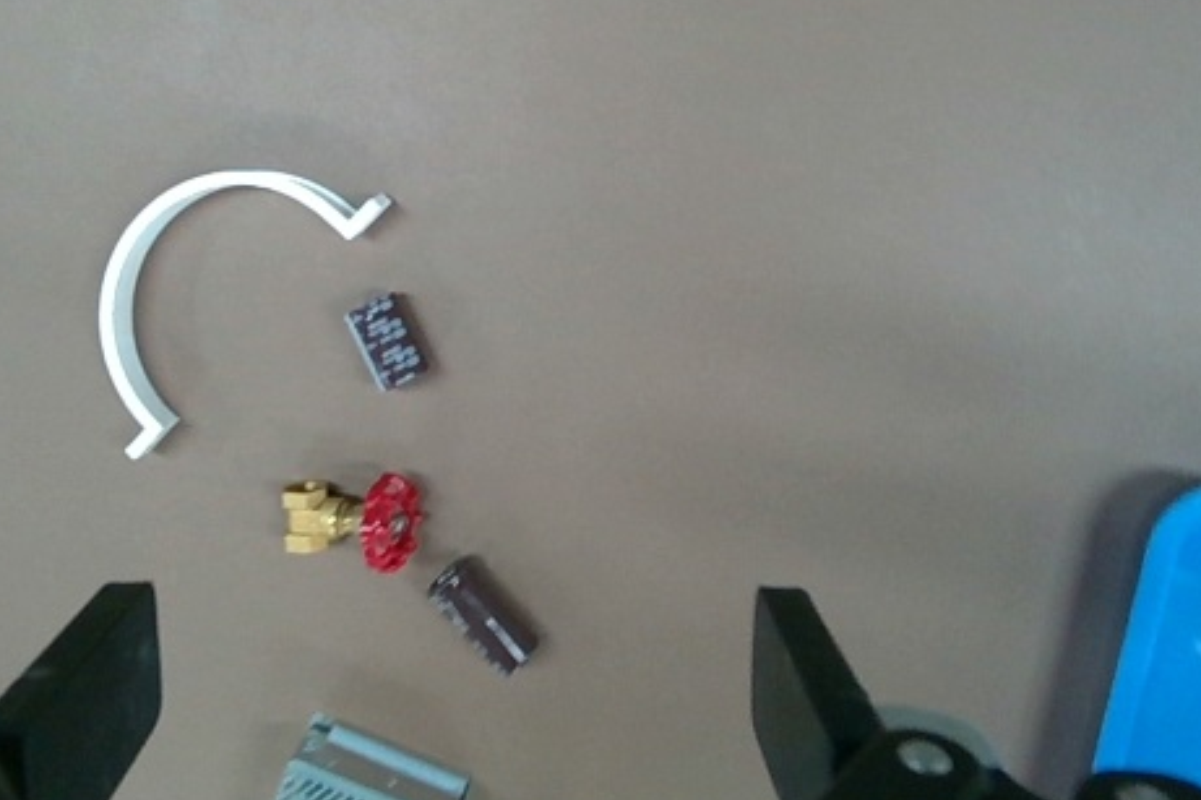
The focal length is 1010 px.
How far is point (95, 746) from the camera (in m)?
0.129
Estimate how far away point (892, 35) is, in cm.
52.3
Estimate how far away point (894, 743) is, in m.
0.108
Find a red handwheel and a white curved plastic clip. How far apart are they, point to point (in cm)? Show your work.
Red handwheel: at (392, 517), depth ≈ 52.5 cm
White curved plastic clip: at (350, 222), depth ≈ 53.0 cm
Offset across the image ≈ 15.5 cm
Depth offset = 53.0 - 52.5 = 0.5 cm
Straight-line distance = √(offset across the image² + depth offset²) = √(15.5² + 0.5²) = 15.5 cm
